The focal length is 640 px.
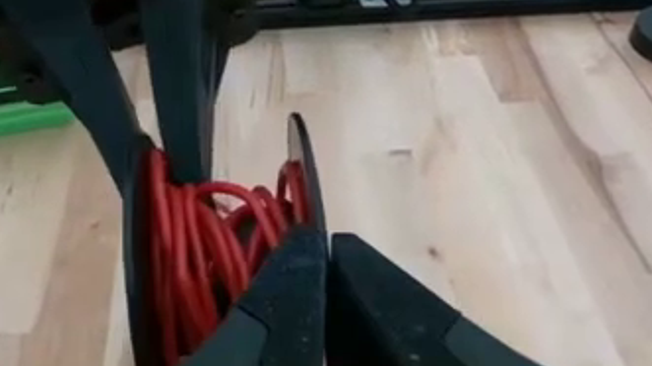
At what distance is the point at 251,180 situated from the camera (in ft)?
1.574

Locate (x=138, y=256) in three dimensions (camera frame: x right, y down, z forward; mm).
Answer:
(-36, 14, 119)

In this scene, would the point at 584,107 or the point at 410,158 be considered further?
the point at 584,107

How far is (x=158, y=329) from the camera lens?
118mm

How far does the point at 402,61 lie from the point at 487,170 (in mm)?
140

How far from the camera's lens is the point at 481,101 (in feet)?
1.802

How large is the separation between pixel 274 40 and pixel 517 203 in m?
0.266

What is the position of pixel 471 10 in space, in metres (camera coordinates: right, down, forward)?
(0.140, -0.168, 0.625)

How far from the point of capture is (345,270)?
0.294 ft

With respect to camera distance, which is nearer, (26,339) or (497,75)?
(26,339)

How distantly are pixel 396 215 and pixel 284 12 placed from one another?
0.249 m

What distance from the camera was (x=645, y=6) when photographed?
0.643m

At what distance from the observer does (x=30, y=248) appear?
0.428 meters

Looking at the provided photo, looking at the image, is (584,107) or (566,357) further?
(584,107)

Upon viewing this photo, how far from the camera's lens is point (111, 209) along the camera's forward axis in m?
0.455

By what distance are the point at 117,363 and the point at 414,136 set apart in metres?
0.280

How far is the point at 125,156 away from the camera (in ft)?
0.456
